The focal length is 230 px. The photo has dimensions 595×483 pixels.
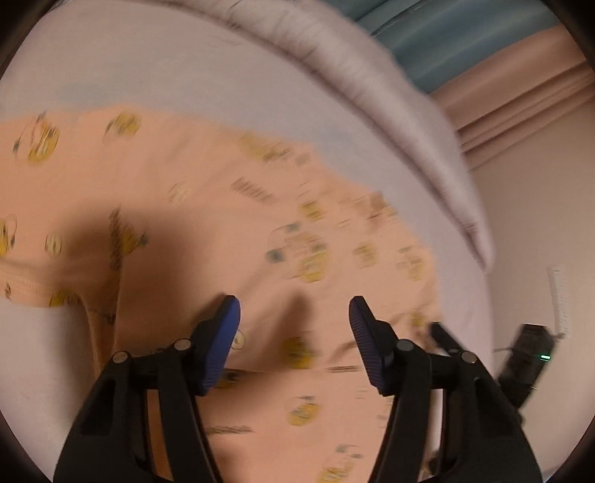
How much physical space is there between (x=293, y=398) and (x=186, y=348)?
88 mm

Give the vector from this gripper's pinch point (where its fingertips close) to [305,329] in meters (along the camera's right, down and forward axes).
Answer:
(0.005, 0.018, 0.004)

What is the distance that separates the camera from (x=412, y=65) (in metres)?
0.760

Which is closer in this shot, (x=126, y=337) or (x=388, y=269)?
(x=126, y=337)

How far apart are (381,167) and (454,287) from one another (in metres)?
0.273

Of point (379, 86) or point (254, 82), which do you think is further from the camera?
point (379, 86)

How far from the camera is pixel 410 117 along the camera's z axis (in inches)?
12.50

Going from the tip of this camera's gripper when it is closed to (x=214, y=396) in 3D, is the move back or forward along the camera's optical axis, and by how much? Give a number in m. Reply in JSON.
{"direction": "back", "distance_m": 0.034}

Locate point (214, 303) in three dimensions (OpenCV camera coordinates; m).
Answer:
(-0.043, 0.031, 0.109)

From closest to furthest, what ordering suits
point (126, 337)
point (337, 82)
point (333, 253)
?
point (126, 337), point (333, 253), point (337, 82)

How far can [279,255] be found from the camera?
14.1 cm

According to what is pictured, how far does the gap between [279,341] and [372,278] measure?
105 millimetres

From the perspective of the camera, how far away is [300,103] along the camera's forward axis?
0.236m

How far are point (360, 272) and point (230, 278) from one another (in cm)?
11.0

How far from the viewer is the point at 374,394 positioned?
159mm

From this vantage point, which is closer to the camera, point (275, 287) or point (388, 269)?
point (275, 287)

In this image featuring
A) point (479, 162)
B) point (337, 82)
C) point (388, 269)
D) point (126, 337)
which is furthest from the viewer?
point (479, 162)

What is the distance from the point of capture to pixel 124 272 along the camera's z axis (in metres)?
0.088

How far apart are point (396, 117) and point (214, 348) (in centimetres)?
38.1

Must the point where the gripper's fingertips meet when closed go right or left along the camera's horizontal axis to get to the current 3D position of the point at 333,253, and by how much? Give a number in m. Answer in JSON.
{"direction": "right", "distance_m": 0.027}

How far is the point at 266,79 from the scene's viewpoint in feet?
0.714

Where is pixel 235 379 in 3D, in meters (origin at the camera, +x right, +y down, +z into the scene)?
(-0.034, 0.075, 0.107)

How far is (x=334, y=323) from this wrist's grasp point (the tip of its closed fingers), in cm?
3.7

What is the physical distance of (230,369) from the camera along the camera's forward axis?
10.7cm

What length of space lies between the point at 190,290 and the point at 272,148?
0.421 ft

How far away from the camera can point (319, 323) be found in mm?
142

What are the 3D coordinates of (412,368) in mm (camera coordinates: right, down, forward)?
(39, 42, 62)
